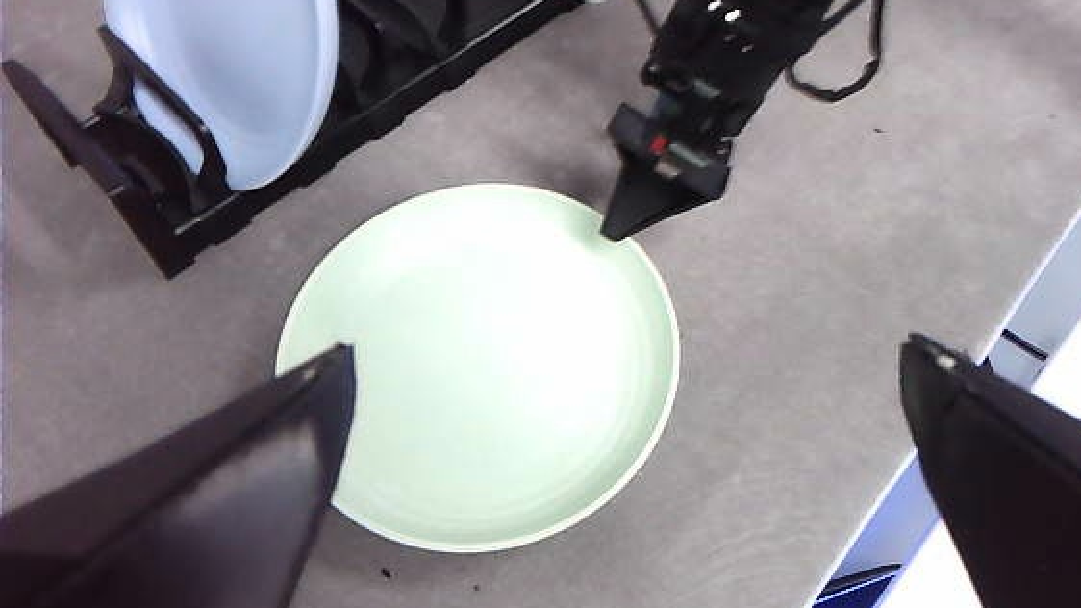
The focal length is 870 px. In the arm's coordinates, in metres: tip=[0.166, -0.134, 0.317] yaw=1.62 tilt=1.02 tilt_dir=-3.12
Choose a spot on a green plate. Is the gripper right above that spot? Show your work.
Green plate: at (514, 335)
Spot straight below the gripper: below the image
Offset right in the image ~ -0.049 m
Offset up in the image ~ 0.167 m
Image right, in the arm's axes = (cos(yaw), sin(yaw)) = (cos(1.62), sin(1.62)) = (-0.049, 0.999)
Image up, in the arm's axes = (-sin(yaw), cos(yaw)) = (-0.999, -0.049)
Move = offset right * image right + offset up * image up = -0.049 * (-0.049, 0.999) + 0.167 * (-0.999, -0.049) = (-0.164, -0.057) m
Goal = tip + move = (0.166, -0.134) + (-0.164, -0.057) = (0.002, -0.191) m
Length of the move = sqrt((-0.164)**2 + (-0.057)**2) = 0.174 m
Lined up (within 0.02 m)? 0.174 >= 0.02, so no
